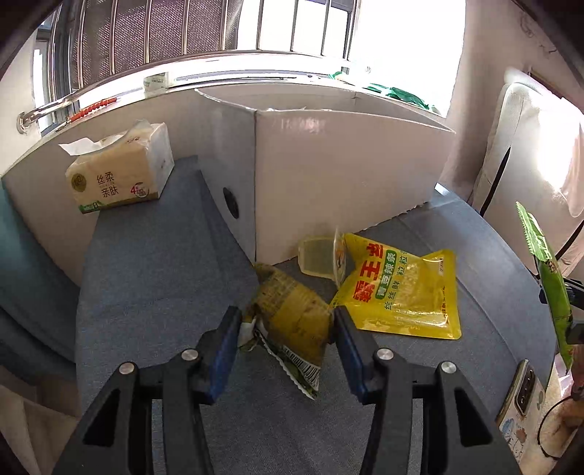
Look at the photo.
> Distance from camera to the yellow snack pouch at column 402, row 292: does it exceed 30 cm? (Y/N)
N.
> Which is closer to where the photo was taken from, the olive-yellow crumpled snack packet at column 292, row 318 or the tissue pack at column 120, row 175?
The olive-yellow crumpled snack packet.
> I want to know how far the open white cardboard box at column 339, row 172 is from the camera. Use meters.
About 0.143 m.
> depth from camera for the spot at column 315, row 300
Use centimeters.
About 11.5 cm.
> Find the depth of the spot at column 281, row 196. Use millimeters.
About 134 mm.
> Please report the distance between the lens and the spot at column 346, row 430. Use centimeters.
About 9.9 cm.
